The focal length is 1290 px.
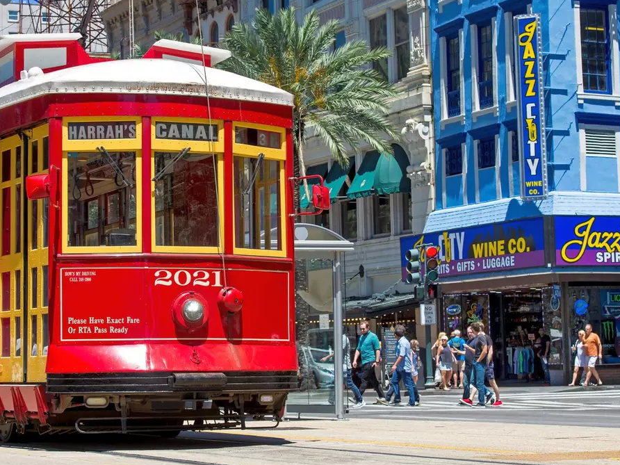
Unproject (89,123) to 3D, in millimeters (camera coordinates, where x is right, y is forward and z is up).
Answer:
(-2120, 12336, 1049)

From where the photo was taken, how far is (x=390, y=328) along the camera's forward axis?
125ft

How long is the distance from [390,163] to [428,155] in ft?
4.26

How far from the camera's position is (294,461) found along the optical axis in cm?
1114

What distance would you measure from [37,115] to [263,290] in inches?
110

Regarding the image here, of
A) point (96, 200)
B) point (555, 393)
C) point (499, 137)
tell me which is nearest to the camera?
point (96, 200)

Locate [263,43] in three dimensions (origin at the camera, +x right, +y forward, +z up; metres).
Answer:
(-1.22, 33.40, 4.91)

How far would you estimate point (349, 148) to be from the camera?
40.4 meters

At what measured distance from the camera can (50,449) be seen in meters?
12.8

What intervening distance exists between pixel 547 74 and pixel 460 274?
6.12 metres

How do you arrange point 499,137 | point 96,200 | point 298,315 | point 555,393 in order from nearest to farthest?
point 96,200
point 298,315
point 555,393
point 499,137

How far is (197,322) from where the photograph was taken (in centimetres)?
1213

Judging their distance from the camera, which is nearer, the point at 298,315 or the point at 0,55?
the point at 0,55

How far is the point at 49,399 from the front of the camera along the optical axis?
39.5 feet

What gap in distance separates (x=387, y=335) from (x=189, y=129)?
20543 millimetres

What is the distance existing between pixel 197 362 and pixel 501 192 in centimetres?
2386

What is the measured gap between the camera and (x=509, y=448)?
41.2ft

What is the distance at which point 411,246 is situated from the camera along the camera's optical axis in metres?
37.9

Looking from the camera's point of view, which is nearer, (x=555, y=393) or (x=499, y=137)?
(x=555, y=393)

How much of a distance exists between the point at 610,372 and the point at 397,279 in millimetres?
8120

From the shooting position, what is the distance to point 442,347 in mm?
30634

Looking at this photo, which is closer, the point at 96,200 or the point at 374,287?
the point at 96,200

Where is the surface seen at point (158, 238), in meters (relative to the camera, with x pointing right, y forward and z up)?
(-1.44, 12.27, -0.06)
